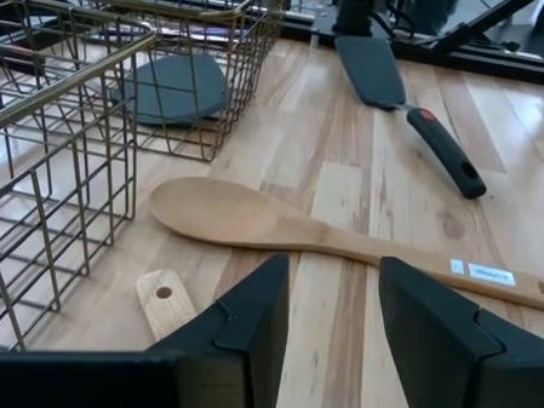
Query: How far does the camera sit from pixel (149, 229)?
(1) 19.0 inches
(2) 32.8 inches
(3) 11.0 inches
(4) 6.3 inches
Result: 3
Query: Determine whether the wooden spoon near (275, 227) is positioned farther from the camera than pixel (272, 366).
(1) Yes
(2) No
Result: 1
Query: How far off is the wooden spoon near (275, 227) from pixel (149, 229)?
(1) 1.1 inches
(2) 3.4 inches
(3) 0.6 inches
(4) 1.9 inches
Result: 2
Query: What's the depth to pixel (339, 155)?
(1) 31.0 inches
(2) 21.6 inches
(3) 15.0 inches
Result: 3
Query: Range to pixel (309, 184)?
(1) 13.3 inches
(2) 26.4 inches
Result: 1
